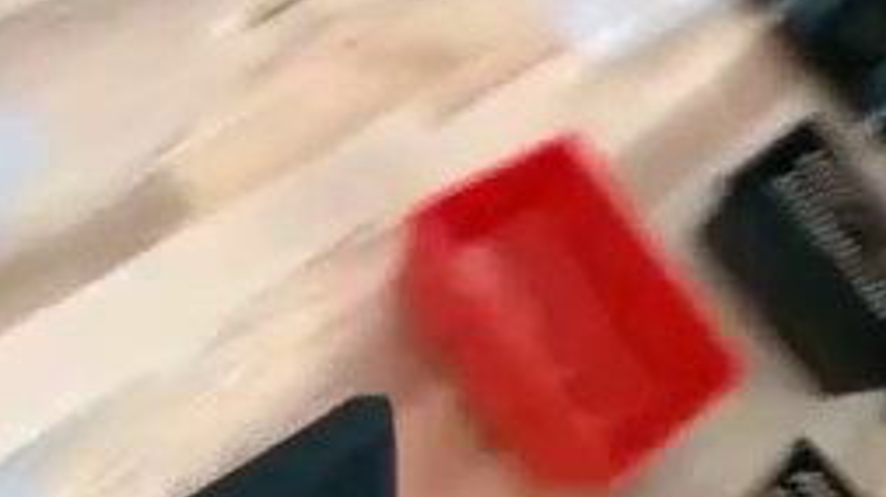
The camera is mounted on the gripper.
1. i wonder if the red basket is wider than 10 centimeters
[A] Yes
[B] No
[A] Yes
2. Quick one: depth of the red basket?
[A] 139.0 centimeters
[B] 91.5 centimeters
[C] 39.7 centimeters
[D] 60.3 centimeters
[D] 60.3 centimeters
